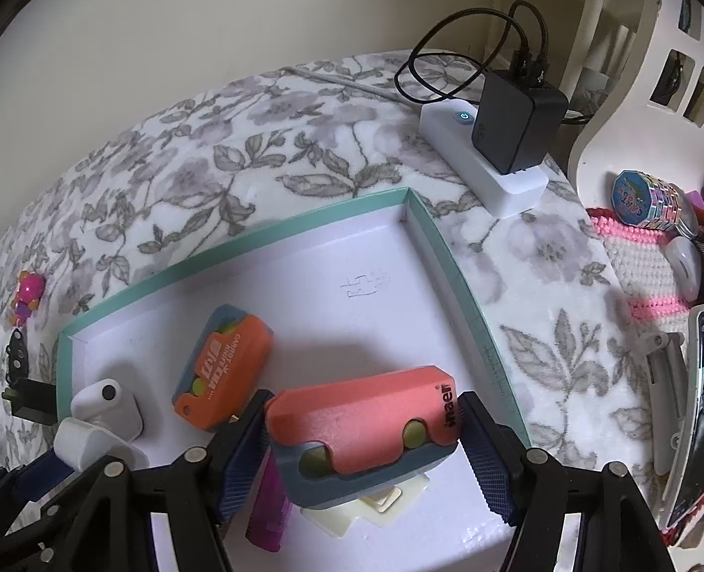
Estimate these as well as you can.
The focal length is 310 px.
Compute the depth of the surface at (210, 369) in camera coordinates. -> About 5.8 in.
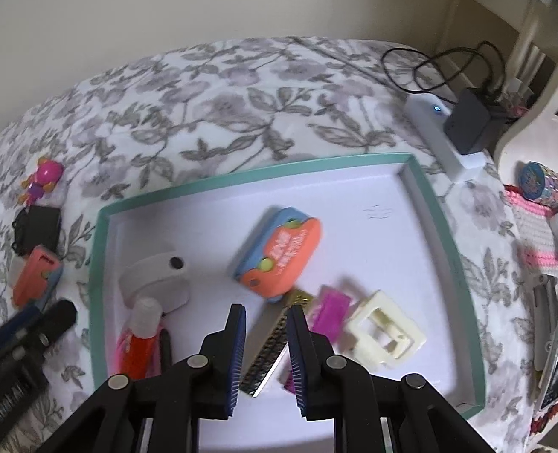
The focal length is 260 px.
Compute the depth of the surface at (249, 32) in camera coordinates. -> About 14.7 in.
